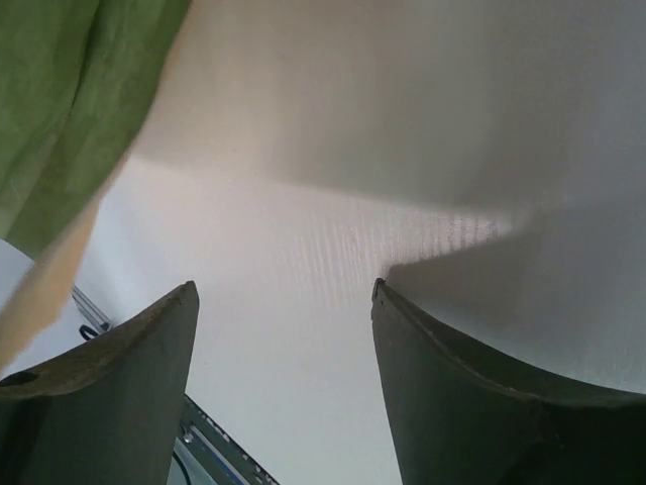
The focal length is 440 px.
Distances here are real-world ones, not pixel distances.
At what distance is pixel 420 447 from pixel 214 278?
0.582 ft

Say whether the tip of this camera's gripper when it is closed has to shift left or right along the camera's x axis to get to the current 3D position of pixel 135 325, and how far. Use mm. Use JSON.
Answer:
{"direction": "left", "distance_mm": 31}

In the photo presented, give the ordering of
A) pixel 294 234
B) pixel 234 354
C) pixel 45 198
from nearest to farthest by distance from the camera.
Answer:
pixel 294 234 → pixel 45 198 → pixel 234 354

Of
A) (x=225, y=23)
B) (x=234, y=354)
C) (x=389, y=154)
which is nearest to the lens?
(x=389, y=154)

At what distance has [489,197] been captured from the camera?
0.109 metres

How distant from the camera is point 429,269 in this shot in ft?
0.434

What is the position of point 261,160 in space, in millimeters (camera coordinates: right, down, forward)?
(-24, -32, 170)

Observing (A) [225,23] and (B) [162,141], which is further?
(B) [162,141]

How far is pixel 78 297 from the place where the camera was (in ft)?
2.346

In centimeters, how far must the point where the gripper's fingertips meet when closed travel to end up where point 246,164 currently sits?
6.0

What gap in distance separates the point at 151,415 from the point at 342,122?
95mm

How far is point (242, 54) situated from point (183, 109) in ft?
0.193

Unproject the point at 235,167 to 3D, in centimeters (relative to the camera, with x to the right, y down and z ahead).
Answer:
(-3.8, -3.2, 18.5)

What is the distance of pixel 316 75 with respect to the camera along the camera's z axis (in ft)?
0.431

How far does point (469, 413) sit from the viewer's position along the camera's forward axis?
0.240 feet

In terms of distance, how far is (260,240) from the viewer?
0.640 ft

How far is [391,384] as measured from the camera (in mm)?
124

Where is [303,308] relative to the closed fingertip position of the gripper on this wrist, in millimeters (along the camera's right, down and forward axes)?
(5, 12, 45)

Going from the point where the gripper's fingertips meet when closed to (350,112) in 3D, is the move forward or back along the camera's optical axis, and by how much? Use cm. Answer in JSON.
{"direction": "back", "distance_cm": 2.1}

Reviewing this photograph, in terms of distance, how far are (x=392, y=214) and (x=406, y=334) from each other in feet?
0.128

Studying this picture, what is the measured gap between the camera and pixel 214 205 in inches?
8.44

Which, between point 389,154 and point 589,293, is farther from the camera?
point 389,154

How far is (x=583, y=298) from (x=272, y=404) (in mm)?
208

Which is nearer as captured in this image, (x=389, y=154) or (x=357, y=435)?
(x=389, y=154)

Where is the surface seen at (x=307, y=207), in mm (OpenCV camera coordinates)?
(-6, -13, 161)

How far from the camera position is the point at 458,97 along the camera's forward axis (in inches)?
4.09
